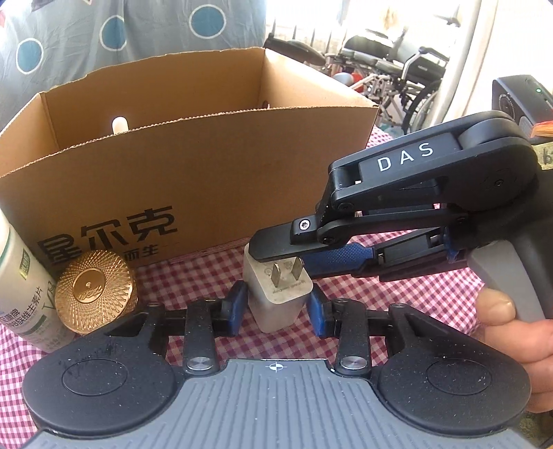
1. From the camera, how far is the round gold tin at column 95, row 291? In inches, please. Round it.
5 in from the camera.
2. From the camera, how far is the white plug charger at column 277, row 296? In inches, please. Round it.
5 in from the camera.
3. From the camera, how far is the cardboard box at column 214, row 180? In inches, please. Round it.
6 in from the camera.
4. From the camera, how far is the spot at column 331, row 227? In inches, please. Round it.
4 in from the camera.
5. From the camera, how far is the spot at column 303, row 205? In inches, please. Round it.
8 in from the camera.
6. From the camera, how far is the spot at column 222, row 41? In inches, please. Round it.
45 in from the camera.
